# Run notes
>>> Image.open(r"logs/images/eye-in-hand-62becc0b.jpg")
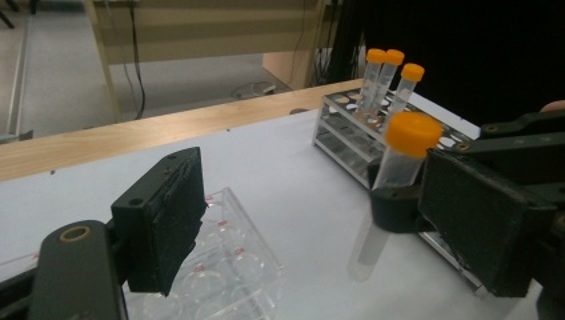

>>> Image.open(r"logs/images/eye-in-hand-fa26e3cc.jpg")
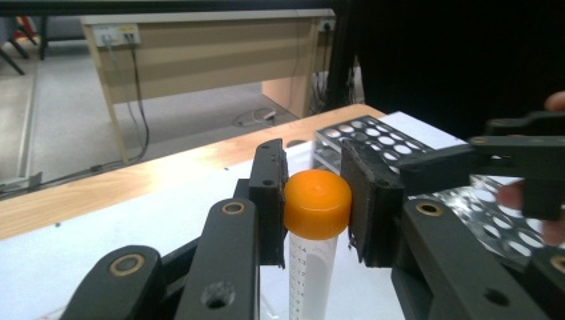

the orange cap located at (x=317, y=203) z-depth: 0.09 m
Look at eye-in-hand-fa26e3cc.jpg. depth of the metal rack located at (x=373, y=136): 0.36 m
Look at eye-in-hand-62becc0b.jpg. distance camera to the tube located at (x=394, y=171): 0.13 m
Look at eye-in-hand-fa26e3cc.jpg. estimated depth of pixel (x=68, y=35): 3.12 m
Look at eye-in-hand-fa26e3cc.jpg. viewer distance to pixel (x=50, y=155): 1.58 m
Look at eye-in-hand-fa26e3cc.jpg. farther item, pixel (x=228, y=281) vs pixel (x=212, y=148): pixel (x=212, y=148)
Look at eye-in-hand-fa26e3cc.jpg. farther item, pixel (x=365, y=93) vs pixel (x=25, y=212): pixel (x=365, y=93)
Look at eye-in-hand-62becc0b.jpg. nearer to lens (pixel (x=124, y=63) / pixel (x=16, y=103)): pixel (x=124, y=63)
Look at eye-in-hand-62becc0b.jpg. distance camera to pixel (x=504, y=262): 0.07 m
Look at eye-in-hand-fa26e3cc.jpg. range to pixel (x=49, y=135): 1.75 m
